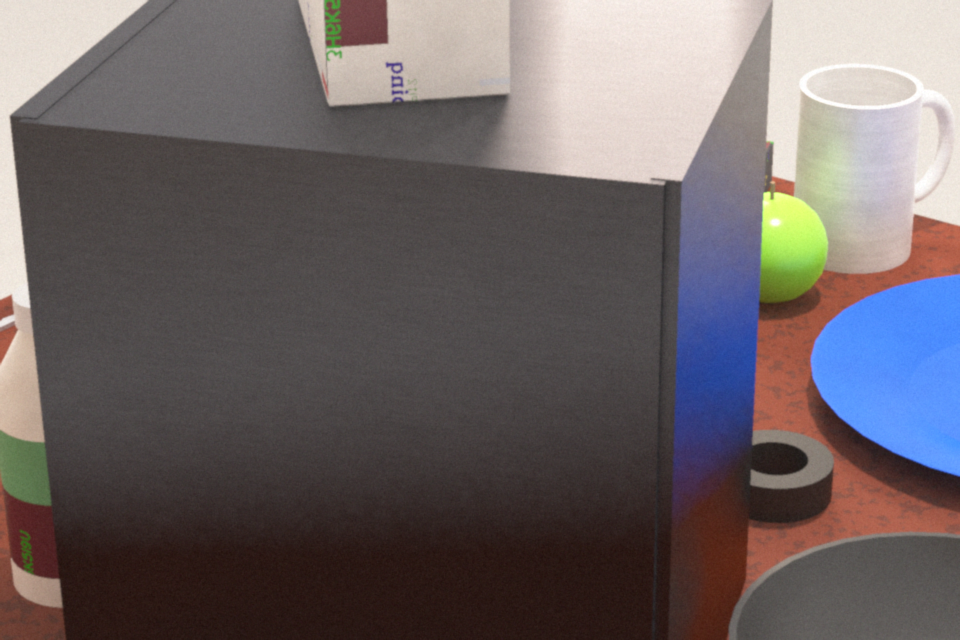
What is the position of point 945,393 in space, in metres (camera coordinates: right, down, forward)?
(0.240, 0.038, 1.221)

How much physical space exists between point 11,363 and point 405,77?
0.268m

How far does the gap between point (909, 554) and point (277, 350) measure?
0.321 metres

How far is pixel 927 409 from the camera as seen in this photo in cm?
120.6

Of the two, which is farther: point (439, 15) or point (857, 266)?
point (857, 266)

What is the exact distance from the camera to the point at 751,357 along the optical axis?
100.8cm

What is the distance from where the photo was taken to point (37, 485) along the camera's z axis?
1033 mm

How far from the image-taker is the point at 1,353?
128.2 centimetres

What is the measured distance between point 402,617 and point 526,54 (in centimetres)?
21.8

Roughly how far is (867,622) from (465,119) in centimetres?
31.6

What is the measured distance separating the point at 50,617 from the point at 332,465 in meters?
0.240

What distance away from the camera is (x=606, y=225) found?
0.798 m

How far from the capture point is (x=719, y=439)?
942mm

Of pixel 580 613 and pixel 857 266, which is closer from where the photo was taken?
pixel 580 613

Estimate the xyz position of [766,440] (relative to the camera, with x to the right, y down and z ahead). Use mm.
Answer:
(139, 58, 1149)

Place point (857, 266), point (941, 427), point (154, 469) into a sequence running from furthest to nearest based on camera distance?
point (857, 266) > point (941, 427) > point (154, 469)

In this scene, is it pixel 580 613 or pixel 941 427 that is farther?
pixel 941 427

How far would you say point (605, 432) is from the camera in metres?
0.834

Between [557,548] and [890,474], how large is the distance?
13.46 inches

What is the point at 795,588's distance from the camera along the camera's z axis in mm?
1005

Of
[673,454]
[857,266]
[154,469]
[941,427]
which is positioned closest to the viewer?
[673,454]

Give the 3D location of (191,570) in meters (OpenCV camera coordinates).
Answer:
(-0.111, 0.096, 0.911)

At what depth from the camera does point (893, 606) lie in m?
1.019
